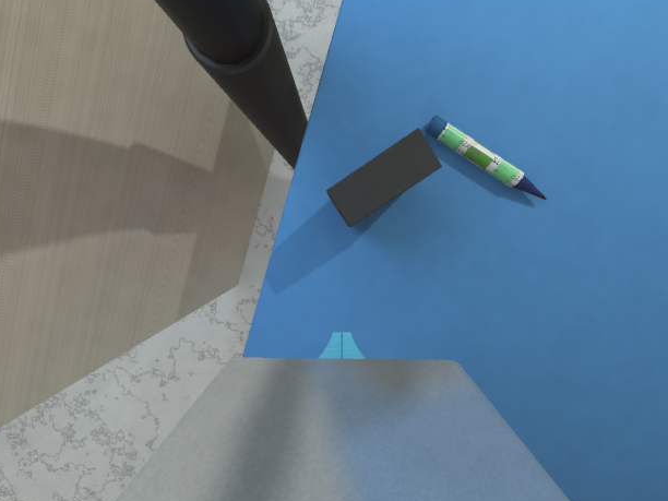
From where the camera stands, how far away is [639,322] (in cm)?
29.1

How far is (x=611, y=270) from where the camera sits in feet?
0.937

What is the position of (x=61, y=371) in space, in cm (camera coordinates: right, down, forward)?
(-46.5, 20.8, 45.0)

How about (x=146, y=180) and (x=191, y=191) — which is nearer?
(x=146, y=180)

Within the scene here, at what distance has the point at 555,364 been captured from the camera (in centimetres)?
29.9

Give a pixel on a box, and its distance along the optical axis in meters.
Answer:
(383, 178), 0.205 meters

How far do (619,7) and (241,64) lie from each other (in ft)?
1.248

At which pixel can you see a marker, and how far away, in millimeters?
(480, 156), 262 millimeters

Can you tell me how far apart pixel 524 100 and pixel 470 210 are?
123 millimetres

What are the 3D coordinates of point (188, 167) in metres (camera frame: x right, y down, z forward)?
(-0.341, -0.195, 0.618)

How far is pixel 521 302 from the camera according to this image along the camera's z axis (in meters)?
0.293

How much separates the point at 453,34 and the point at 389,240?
8.65 inches

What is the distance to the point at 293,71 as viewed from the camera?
1137 mm

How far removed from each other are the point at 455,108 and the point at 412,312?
225mm

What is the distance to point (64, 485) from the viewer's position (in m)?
1.388

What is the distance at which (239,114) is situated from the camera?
2.547ft

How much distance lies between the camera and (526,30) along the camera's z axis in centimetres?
26.4

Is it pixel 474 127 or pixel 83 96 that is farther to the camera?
pixel 83 96

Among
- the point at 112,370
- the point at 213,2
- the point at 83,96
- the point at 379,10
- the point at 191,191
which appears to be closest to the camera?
the point at 213,2
